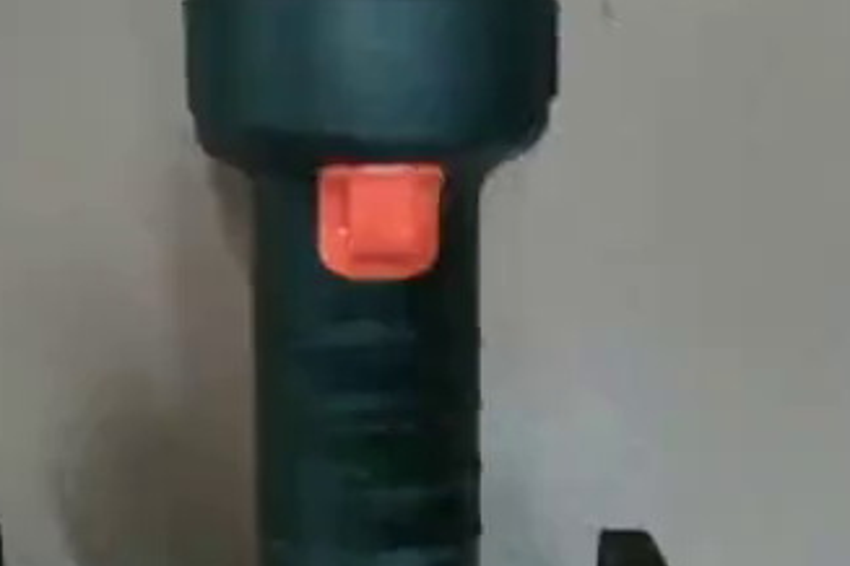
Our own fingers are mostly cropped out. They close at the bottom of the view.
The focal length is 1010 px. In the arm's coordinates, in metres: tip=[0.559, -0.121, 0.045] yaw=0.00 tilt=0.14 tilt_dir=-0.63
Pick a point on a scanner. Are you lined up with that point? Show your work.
Scanner: pixel (373, 489)
Where the gripper would land: (307, 543)
Offset right in the picture ≈ 0.008 m
Offset up in the picture ≈ 0.020 m
Picture right, in the arm's axes = (cos(yaw), sin(yaw)) = (cos(0.00), sin(0.00)) = (1.000, 0.000)
Picture up, in the arm's axes = (-sin(yaw), cos(yaw)) = (0.000, 1.000)
Move = offset right × picture right + offset up × picture up = 0.008 × (1.000, 0.000) + 0.020 × (0.000, 1.000) = (0.008, 0.020) m
Goal = tip + move = (0.559, -0.121) + (0.008, 0.020) = (0.567, -0.101) m
Length of the move = √(0.008² + 0.020²) = 0.022 m
Lined up (within 0.02 m)? 0.022 ≥ 0.02, so no
